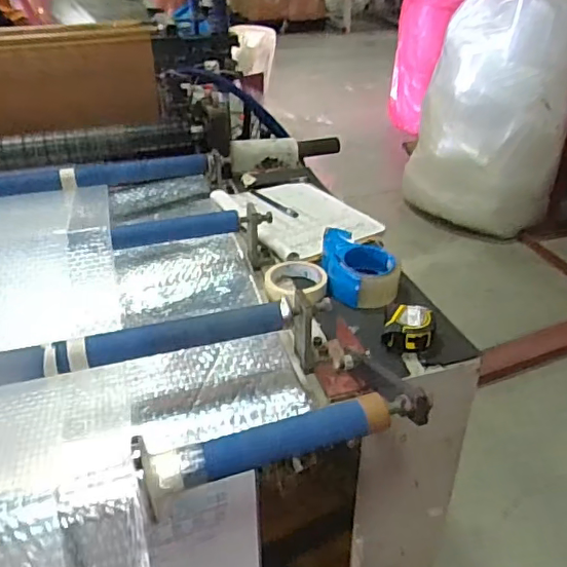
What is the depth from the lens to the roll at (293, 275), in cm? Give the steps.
Opposite edges: (263, 279), (327, 282)
True size across the line of sight ~ 10.0 cm
Apparent size = sqrt((327 - 263)**2 + (282 - 279)**2) = 64 px
Focal length ~ 570 px
Depth = focal length * true size / apparent size = 570 * 10.0 / 64 = 89.1 cm
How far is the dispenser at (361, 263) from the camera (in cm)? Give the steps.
Opposite edges: (348, 231), (348, 307)
True size across the line of sight ~ 11.7 cm
Apparent size = 307 - 231 = 76 px
Depth = focal length * true size / apparent size = 570 * 11.7 / 76 = 87.8 cm
